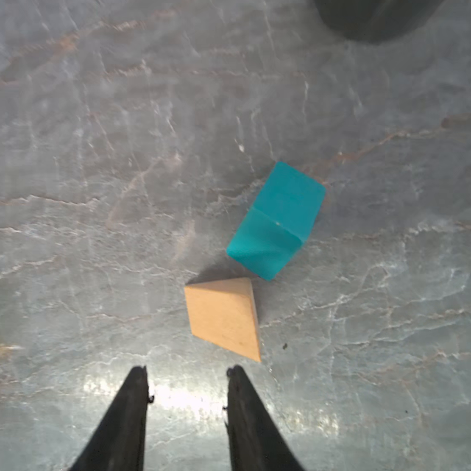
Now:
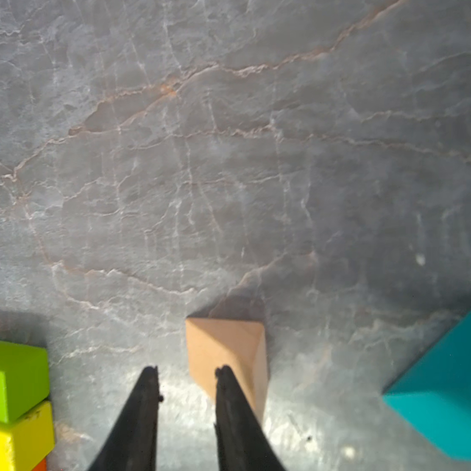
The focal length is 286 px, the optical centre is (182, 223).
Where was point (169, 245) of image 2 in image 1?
[75, 167]
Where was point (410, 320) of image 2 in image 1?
[239, 191]
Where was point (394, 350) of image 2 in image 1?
[231, 214]
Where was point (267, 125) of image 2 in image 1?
[140, 65]
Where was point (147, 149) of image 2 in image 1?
[54, 92]
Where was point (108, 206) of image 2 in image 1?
[24, 143]
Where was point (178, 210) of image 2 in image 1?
[80, 137]
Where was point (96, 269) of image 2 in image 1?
[17, 198]
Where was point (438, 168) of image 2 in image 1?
[246, 84]
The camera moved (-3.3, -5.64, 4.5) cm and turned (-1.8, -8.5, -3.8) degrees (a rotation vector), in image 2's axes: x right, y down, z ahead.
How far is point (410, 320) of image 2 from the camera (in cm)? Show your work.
Same point in image 1: (239, 191)
Lens distortion: small, but non-square pixels can throw off triangulation
Depth by eye ≈ 11.5 cm
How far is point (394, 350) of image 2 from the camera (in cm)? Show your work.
Same point in image 1: (231, 214)
Lens distortion: small, but non-square pixels can throw off triangulation
Depth by eye ≈ 11.8 cm
